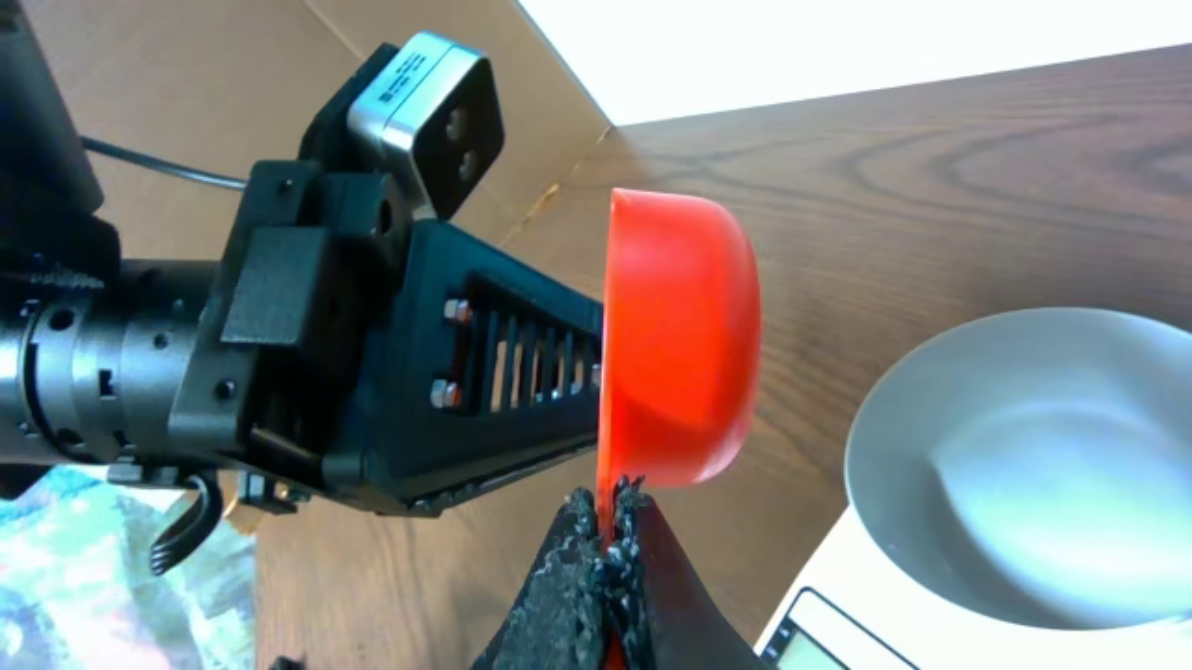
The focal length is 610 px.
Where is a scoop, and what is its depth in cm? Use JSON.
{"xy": [680, 272], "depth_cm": 11.4}
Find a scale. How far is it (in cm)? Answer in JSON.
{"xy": [859, 620], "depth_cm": 25.4}
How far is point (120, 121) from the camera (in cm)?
70.5
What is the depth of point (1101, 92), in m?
0.384
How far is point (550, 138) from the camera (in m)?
0.941
